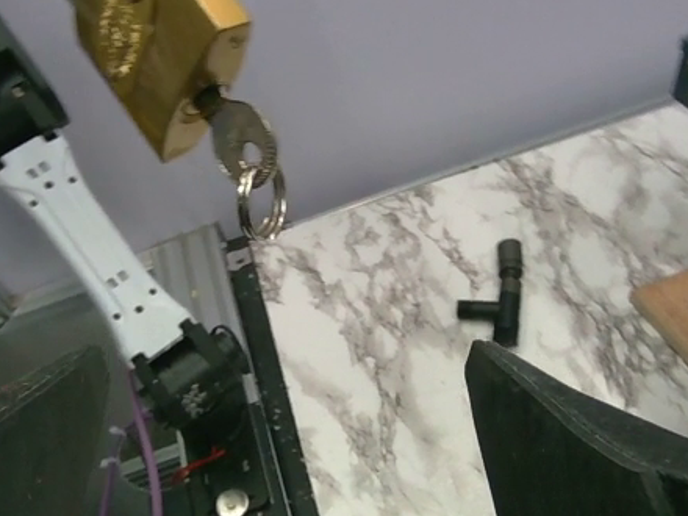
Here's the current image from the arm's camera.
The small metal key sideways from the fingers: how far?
Left 0.010 metres
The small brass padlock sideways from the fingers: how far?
Left 0.018 metres
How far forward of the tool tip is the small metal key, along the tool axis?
~0.008 metres
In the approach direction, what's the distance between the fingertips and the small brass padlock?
~0.012 metres
